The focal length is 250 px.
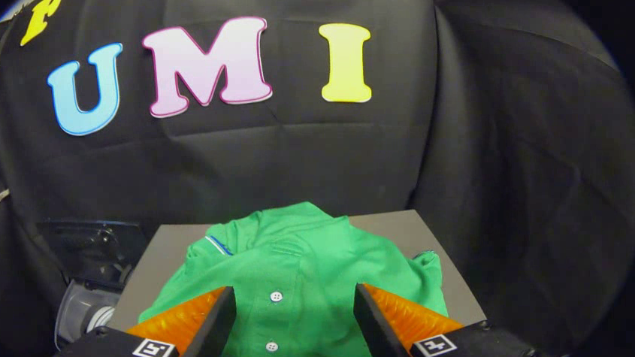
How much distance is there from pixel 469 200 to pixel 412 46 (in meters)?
0.514

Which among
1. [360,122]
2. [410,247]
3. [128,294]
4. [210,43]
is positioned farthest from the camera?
[360,122]

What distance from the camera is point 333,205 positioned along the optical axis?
77.7 centimetres

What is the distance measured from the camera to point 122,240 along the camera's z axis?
0.315 m

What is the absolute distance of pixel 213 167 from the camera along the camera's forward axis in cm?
64.5

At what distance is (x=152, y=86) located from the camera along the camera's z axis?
1.648 feet

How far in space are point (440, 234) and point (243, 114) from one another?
72.7 cm

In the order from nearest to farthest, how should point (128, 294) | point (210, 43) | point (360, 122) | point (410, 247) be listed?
point (128, 294), point (410, 247), point (210, 43), point (360, 122)

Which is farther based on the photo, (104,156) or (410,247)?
(104,156)

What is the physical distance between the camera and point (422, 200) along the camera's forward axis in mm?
772

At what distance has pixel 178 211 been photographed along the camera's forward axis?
689 millimetres

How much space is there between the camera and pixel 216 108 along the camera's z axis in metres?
0.572

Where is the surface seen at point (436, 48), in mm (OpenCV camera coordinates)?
(346, -425, 547)

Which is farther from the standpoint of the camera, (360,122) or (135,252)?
(360,122)

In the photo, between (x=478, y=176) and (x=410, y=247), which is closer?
(x=410, y=247)

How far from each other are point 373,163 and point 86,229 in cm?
73.9

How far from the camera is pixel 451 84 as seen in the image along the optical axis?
1.825 feet

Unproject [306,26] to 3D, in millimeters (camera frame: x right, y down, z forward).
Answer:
(-17, -430, 497)

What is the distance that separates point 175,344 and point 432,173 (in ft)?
2.532

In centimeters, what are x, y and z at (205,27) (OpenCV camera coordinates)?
(-26.0, -43.3, 44.7)

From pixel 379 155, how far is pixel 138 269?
2.172ft

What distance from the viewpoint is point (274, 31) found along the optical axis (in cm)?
48.9

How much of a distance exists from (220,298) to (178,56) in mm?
625
